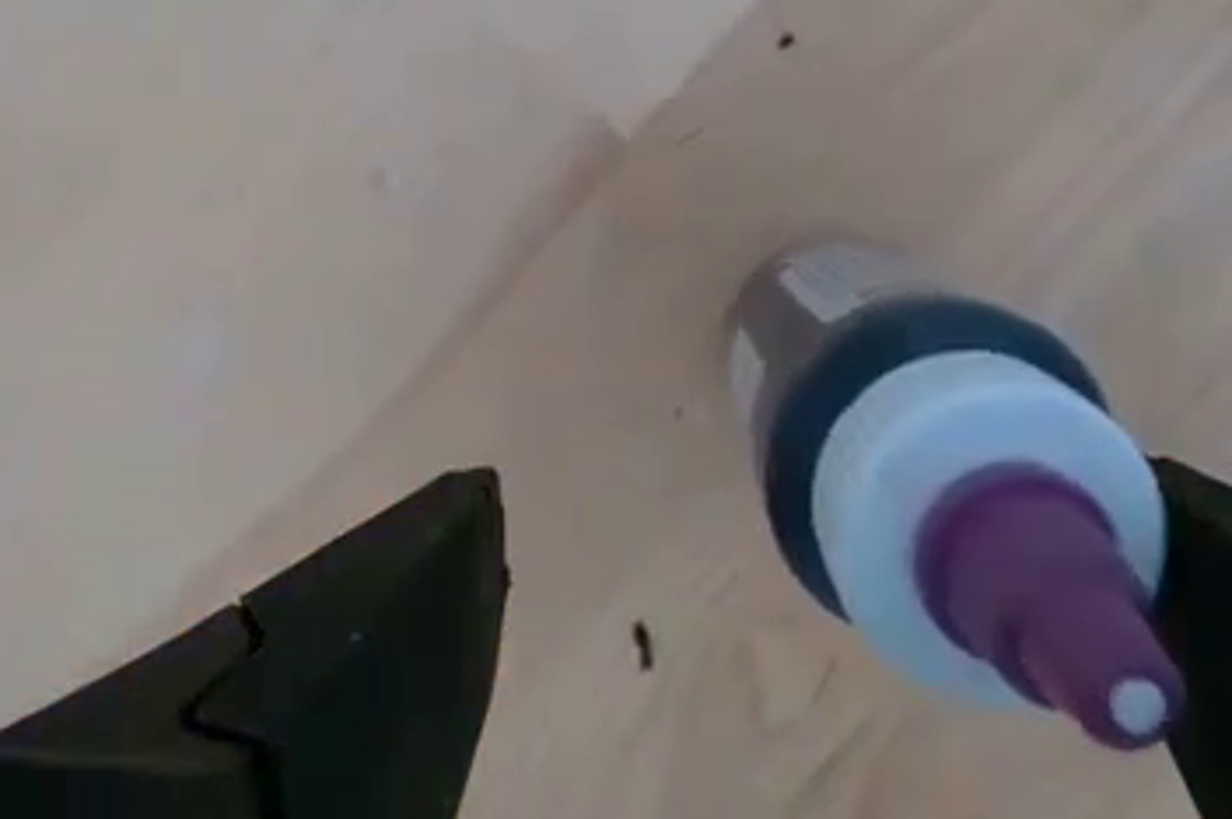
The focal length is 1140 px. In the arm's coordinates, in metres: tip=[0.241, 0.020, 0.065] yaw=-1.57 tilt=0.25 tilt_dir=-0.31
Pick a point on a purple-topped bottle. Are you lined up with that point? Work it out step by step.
Purple-topped bottle: at (967, 509)
Spot straight below the gripper: (797, 489)
Gap right in the image ~ 0.009 m
Gap up in the image ~ 0.005 m
Image right, in the arm's axes = (cos(yaw), sin(yaw)) = (cos(-1.57), sin(-1.57)) = (0.001, -1.000)
Image up, in the arm's axes = (-sin(yaw), cos(yaw)) = (1.000, 0.001)
Move = gap right * image right + gap up * image up = 0.009 * (0.001, -1.000) + 0.005 * (1.000, 0.001) = (0.005, -0.009) m
Goal = tip + move = (0.241, 0.020) + (0.005, -0.009) = (0.246, 0.011) m
Distance to move = sqrt(0.005**2 + (-0.009)**2) = 0.010 m
Lined up (within 0.02 m)? 0.010 < 0.02, so yes
